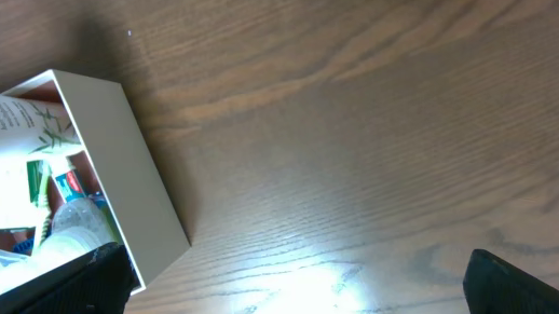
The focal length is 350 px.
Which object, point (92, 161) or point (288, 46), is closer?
point (92, 161)

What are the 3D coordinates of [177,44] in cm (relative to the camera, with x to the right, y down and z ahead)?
(-10.3, -11.4, 35.7)

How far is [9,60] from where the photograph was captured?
386 mm

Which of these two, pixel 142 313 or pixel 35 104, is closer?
pixel 35 104

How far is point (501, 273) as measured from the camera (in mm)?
76

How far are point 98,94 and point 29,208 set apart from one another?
0.147m

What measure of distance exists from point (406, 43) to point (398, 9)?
0.033 metres

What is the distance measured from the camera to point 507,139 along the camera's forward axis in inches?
12.49

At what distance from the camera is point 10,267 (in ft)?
0.711

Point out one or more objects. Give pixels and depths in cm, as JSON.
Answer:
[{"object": "box wall", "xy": [127, 172], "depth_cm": 32.0}]

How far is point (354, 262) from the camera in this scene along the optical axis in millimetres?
348

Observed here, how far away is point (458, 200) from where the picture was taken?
329 millimetres

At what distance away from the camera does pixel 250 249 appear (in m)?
0.363

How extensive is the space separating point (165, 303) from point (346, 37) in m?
0.334

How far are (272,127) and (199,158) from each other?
8.2cm

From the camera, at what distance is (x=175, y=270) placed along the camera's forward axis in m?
0.377

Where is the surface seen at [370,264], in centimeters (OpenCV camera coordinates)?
(9.1, 10.7, 34.6)

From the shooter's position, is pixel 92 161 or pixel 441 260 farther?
pixel 441 260
